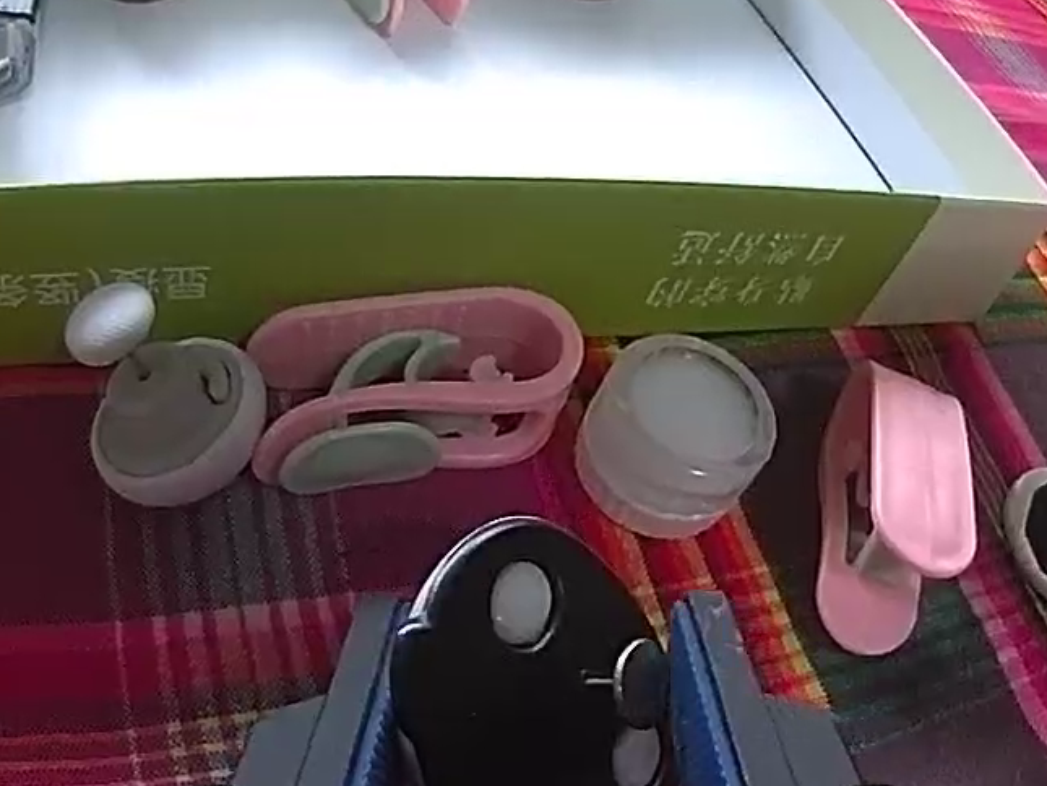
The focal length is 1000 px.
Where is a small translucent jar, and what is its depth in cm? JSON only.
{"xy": [680, 436], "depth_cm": 14.2}
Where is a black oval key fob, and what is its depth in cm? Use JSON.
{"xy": [542, 712], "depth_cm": 10.5}
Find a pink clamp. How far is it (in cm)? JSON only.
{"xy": [900, 509], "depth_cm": 13.4}
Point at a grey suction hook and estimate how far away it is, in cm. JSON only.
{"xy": [177, 411], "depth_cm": 12.4}
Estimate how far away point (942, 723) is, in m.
0.140
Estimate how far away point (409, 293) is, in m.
0.144
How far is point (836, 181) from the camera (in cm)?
22.3
